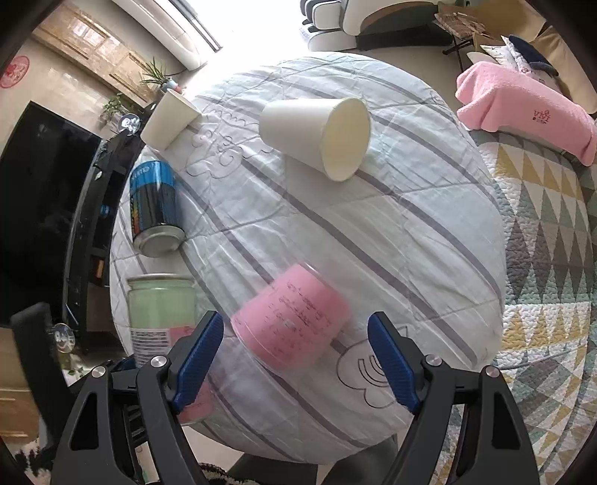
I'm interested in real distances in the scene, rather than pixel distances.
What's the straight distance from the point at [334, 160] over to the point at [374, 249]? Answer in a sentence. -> The direct distance between the point at [334, 160] and the point at [374, 249] works out to 7.9cm.
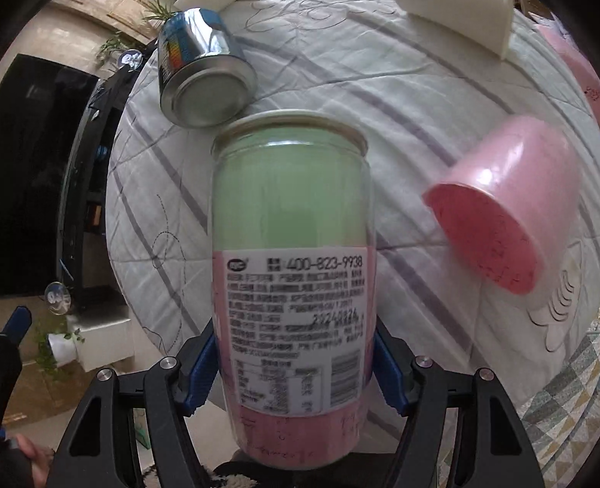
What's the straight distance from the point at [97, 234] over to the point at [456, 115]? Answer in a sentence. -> The direct distance between the point at [97, 234] and the point at [456, 115] works out to 161.1cm.
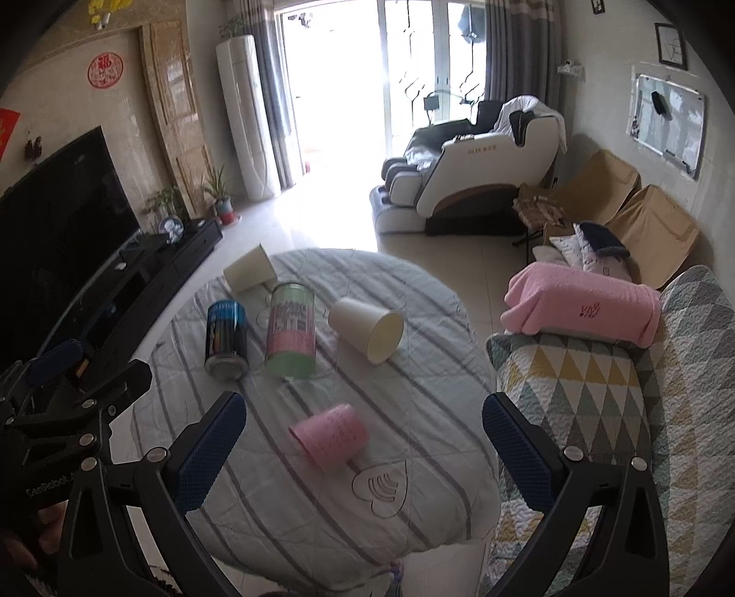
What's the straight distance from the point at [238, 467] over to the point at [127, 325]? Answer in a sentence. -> The direct distance between the point at [238, 467] and the point at [127, 325] works out to 156.0cm.
